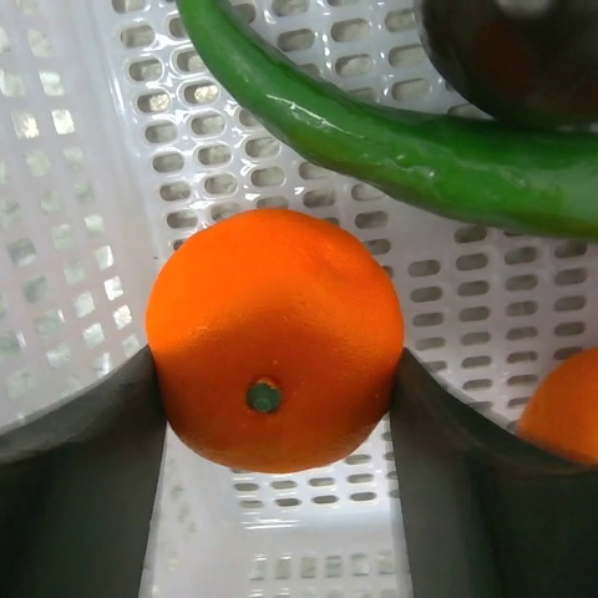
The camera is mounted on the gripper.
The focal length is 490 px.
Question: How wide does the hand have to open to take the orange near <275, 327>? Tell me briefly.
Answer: 63 mm, roughly.

